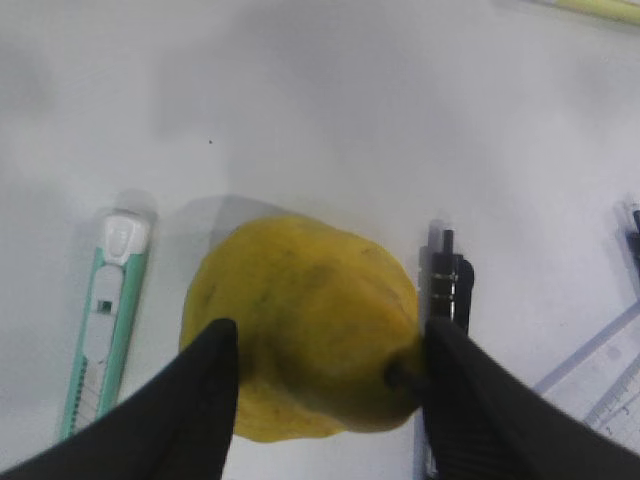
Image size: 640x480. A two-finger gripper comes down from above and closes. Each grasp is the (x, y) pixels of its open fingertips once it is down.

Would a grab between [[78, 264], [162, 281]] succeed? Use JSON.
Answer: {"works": true}

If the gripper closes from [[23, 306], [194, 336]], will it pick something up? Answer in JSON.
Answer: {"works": false, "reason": "blocked"}

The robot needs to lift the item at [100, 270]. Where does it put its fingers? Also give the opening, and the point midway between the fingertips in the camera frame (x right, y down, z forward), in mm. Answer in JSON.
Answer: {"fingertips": [[53, 312], [164, 334]], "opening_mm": 39, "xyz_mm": [-75, 35, 176]}

